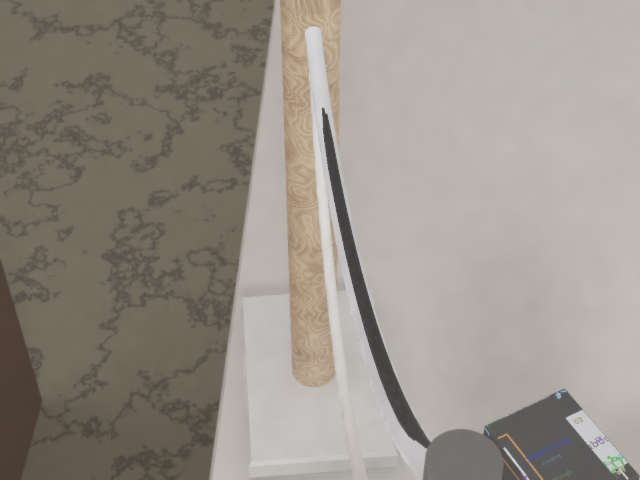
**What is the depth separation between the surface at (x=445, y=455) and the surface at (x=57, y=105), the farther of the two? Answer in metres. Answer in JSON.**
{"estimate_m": 1.86}

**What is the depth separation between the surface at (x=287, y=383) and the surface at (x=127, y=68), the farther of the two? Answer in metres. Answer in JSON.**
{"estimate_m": 1.45}

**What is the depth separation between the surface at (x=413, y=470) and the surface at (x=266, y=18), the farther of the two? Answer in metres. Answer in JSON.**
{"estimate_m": 2.01}

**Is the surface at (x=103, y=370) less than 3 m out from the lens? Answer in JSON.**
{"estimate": true}

